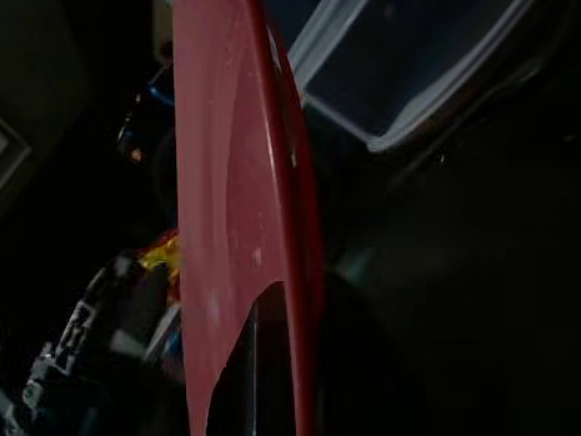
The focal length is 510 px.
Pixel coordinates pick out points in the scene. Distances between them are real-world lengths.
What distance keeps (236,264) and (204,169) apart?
0.052 metres

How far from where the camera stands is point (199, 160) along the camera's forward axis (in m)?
0.211

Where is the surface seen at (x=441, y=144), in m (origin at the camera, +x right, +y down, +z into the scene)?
(0.113, -0.056, 0.392)

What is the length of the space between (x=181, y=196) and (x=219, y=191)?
68 millimetres

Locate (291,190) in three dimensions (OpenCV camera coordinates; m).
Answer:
(0.000, -0.004, 0.074)

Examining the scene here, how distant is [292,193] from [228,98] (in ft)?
0.324

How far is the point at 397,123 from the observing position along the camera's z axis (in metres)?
0.409

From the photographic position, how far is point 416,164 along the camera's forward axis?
414mm

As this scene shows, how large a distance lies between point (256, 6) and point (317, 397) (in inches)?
2.29

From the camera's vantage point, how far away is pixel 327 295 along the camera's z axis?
81mm

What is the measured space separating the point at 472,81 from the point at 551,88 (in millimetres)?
58

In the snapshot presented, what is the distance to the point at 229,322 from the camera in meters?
0.179

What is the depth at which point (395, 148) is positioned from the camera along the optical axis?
0.419m

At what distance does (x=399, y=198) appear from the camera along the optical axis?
1.370 ft

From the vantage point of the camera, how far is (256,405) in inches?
2.76

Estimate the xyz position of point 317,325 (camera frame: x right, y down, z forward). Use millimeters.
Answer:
(4, 16, 75)

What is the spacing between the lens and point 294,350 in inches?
2.82
